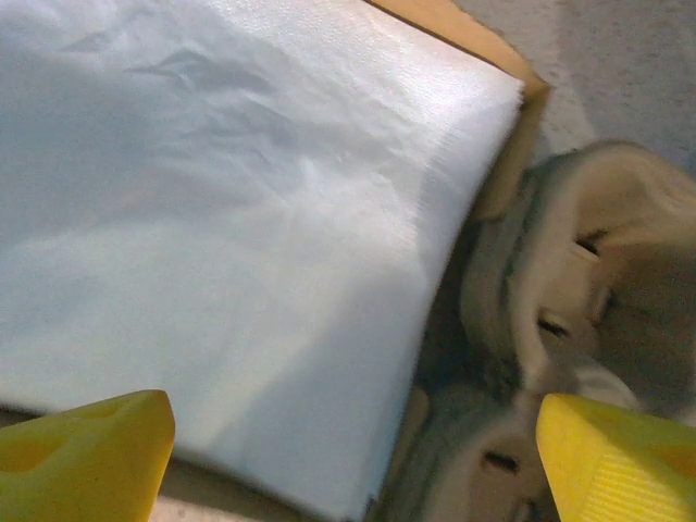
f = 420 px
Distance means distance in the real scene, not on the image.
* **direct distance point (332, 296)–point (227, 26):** 11.8 cm
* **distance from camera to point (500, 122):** 19.1 cm
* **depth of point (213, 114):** 16.8 cm
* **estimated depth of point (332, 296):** 17.8 cm
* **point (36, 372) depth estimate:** 14.4 cm
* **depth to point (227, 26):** 17.0 cm
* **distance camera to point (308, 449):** 16.5 cm
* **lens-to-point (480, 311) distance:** 16.8 cm
